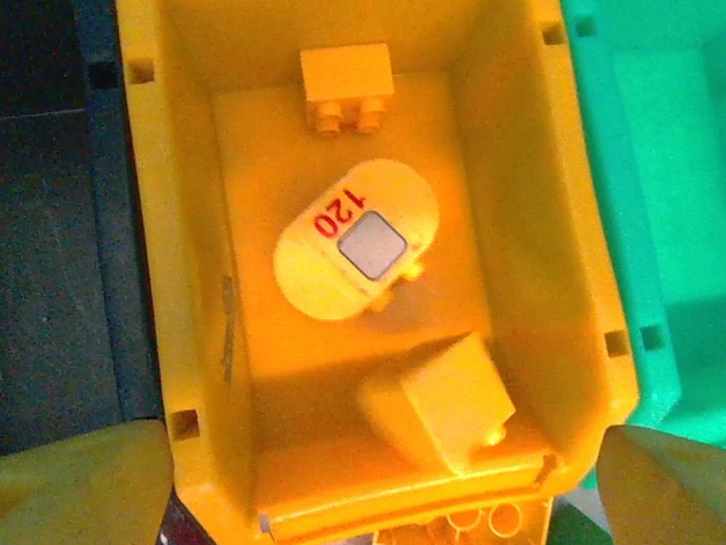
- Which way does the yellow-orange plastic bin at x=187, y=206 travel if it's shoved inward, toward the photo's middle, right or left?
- right
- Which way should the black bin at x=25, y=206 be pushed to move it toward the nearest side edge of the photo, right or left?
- left
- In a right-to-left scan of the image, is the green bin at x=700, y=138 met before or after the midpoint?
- before
